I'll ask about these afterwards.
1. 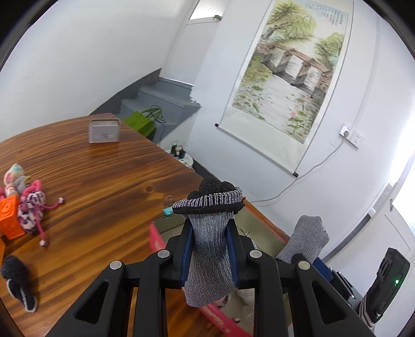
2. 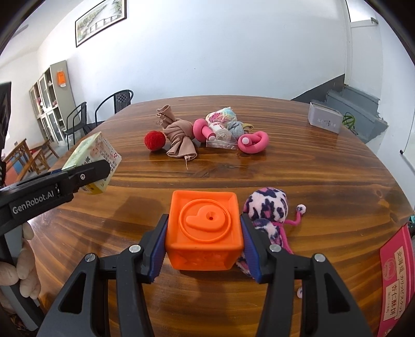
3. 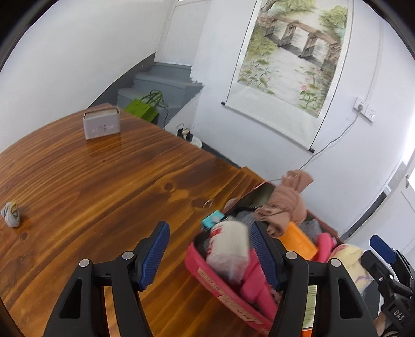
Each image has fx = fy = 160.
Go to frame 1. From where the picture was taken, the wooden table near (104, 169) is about 335 mm away.
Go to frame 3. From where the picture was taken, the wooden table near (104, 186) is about 234 mm away.
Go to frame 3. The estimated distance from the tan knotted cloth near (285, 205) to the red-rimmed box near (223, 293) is 128 mm.
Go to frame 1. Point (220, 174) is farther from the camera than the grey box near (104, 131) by 1041 mm.
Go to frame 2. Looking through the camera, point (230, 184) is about 215 mm away.
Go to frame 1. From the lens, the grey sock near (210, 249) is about 104 mm away.
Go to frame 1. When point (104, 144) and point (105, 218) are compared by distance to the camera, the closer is point (105, 218).
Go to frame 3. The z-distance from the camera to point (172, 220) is 225 mm.
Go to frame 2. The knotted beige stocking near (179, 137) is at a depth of 282 mm.
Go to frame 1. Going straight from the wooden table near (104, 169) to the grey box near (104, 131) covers 160 mm.
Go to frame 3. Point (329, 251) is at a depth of 134 mm.
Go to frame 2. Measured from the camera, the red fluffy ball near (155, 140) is 280 mm away.
